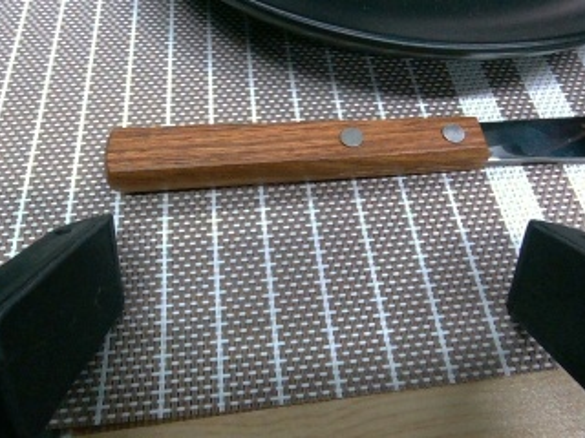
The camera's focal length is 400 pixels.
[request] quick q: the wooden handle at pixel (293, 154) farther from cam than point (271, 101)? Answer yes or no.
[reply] No.
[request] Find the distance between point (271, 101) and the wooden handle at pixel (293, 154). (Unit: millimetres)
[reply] 29 mm.
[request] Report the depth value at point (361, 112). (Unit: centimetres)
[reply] 12.0 cm.
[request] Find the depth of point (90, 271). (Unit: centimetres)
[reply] 7.1 cm.
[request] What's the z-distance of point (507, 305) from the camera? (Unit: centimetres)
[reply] 9.7 cm.
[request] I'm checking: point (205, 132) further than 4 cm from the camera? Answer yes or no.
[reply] Yes.
